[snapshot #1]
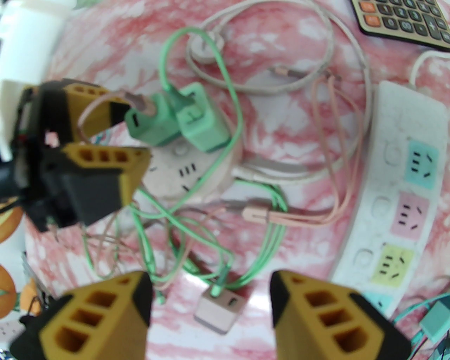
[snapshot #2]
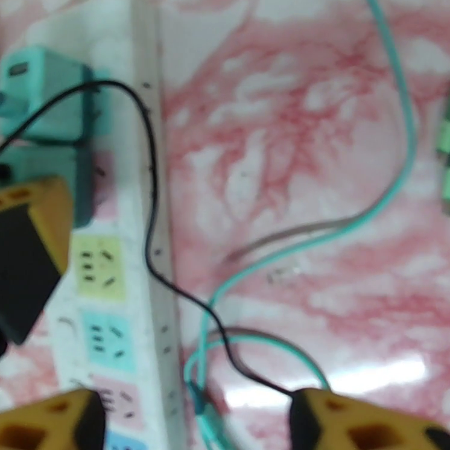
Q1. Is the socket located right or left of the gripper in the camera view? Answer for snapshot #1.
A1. Right

